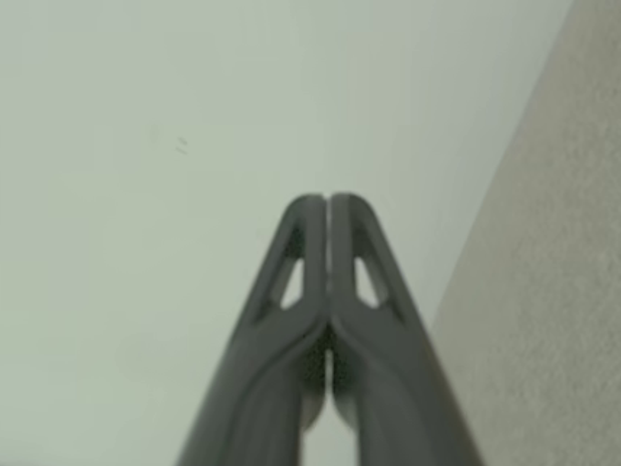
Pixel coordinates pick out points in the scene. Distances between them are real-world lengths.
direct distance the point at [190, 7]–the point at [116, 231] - 28.8 cm
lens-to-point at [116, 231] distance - 78.9 cm
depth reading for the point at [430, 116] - 66.0 cm
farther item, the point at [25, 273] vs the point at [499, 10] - The point at [25, 273]
